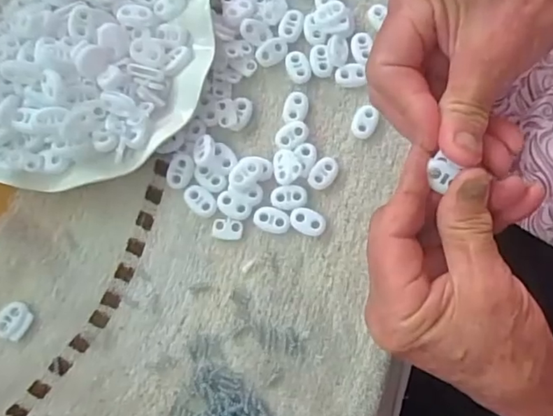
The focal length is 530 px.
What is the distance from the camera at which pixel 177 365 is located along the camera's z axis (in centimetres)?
32.1

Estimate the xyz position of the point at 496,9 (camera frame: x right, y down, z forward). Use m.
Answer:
(0.099, -0.089, 0.230)

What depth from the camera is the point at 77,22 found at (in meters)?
0.325

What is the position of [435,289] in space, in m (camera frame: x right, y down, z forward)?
(0.073, 0.037, 0.241)

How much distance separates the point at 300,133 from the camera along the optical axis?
335mm

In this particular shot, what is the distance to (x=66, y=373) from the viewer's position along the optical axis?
1.061 ft

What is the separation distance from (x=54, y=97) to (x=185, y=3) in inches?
4.08

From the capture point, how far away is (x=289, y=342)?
319 mm

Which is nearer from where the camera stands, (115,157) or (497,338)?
(497,338)

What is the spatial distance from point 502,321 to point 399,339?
0.045 m

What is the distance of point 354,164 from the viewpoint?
338 millimetres

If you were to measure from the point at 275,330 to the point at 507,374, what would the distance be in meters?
0.137

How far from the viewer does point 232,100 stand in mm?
342

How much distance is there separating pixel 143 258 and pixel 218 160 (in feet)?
0.250

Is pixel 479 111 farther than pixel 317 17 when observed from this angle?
No

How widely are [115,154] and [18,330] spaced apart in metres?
0.119

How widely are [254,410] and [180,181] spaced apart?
0.473 ft

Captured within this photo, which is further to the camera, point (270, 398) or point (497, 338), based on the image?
point (270, 398)

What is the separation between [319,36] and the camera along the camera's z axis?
0.349 meters

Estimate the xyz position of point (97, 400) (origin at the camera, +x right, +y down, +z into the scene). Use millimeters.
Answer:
(-104, 112, 320)

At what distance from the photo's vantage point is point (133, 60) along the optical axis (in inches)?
13.04
